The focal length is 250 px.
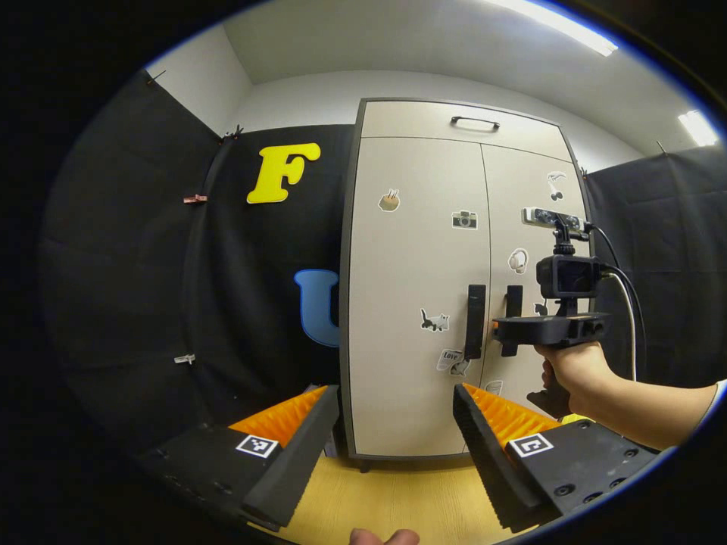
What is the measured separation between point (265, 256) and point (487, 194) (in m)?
0.745

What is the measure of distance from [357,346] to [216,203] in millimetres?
850

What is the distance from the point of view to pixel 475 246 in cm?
39.5

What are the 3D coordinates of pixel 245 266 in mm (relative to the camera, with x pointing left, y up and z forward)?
(441, 25, 839)

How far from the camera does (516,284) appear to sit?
0.379 meters

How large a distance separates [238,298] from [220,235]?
283 millimetres

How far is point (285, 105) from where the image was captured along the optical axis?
94.3 centimetres

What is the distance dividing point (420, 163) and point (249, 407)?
115.9cm

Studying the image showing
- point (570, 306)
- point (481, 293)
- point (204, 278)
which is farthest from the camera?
point (204, 278)

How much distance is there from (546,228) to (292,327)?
0.838m

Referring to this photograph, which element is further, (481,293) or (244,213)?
(244,213)

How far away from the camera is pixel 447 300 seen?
0.399 meters

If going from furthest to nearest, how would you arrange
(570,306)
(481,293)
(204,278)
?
1. (204,278)
2. (481,293)
3. (570,306)

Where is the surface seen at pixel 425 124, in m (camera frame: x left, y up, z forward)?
(-0.119, 0.366, 0.427)

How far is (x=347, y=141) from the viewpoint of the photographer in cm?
86.1

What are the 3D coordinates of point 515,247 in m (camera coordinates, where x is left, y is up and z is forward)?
(-0.273, 0.053, 0.383)

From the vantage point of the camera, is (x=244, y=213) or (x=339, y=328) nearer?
(x=339, y=328)

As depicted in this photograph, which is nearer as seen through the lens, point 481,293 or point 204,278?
point 481,293

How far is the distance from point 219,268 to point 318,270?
1.327ft

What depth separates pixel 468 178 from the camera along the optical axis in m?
0.405

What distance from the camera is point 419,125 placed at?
0.429m

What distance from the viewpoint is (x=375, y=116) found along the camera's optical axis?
44.4 centimetres

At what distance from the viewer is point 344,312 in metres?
0.422
